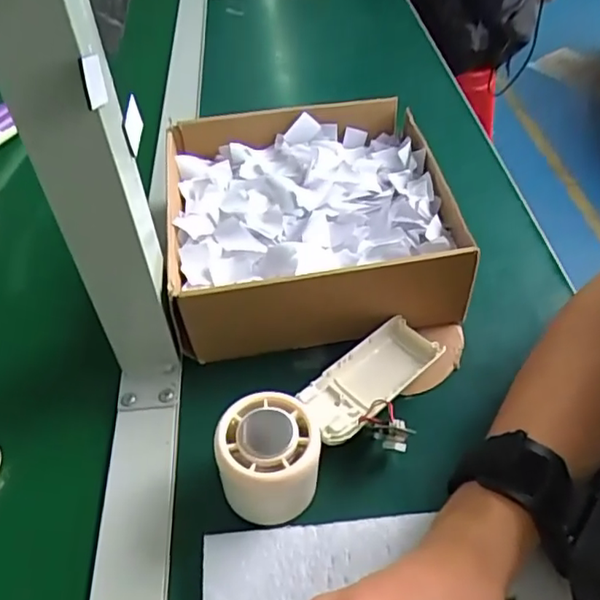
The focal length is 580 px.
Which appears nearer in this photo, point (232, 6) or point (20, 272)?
point (20, 272)

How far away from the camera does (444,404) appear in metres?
0.385

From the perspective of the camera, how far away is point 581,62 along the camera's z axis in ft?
6.910

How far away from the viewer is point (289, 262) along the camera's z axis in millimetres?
391

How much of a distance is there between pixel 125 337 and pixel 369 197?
206 millimetres

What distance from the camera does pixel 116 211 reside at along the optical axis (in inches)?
12.07

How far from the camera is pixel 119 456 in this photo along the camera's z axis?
371 mm

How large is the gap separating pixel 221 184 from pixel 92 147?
20.0 centimetres

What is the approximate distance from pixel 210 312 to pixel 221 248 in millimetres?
55

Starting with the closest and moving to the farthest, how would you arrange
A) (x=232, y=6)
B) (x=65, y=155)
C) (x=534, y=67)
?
1. (x=65, y=155)
2. (x=232, y=6)
3. (x=534, y=67)

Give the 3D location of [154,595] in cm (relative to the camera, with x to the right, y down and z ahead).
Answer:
(-7.7, 15.8, 31.3)

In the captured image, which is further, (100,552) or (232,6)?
(232,6)

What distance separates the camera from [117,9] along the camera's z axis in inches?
10.85

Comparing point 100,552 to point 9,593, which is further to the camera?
point 9,593

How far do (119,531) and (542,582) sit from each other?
0.766 ft

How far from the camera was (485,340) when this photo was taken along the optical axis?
417 mm

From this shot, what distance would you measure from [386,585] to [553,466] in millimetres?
108

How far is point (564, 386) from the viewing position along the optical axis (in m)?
0.325

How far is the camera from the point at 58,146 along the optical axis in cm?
27.3

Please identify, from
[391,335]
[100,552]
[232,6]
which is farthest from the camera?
[232,6]

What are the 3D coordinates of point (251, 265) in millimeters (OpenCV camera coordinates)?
(-33, -24, 400)

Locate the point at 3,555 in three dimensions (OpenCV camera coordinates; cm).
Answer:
(-20.8, 18.0, 41.3)

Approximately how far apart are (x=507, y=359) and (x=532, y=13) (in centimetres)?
114.0
